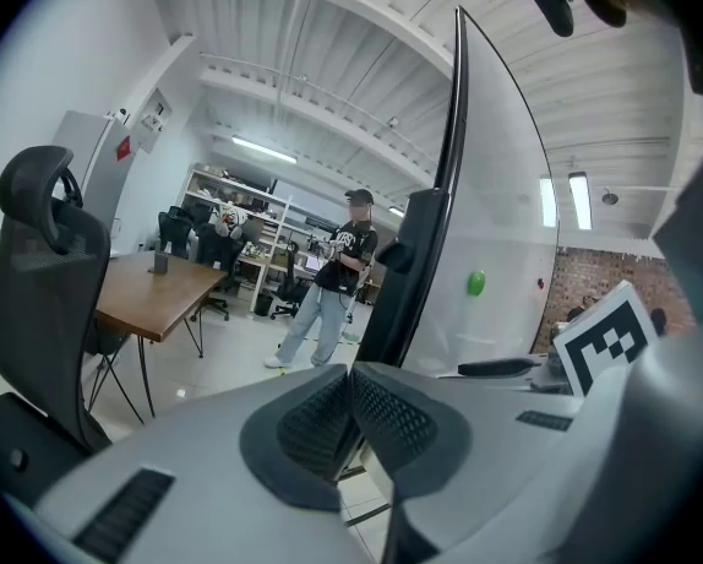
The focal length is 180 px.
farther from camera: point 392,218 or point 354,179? point 392,218
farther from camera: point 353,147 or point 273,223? point 273,223
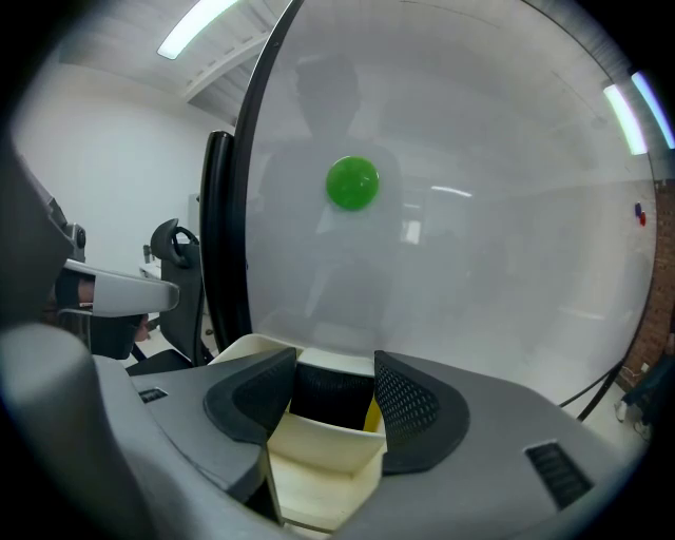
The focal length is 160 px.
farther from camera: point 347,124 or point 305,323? point 305,323
